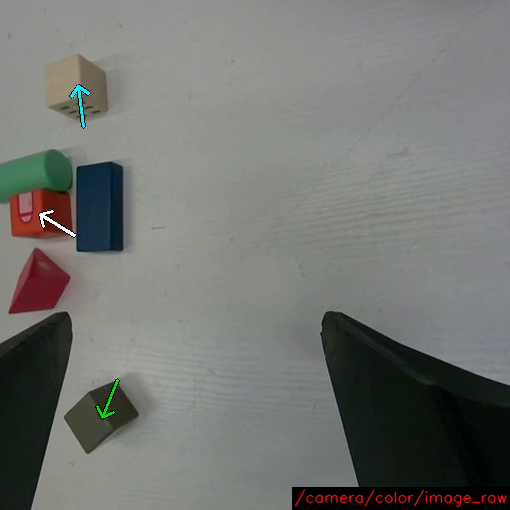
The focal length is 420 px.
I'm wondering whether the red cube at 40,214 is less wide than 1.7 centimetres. nope
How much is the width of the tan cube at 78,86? ~4.0 centimetres
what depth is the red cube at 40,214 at ~27.5 centimetres
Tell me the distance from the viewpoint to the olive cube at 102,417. ~25.4 centimetres
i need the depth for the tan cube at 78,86 ~26.7 centimetres
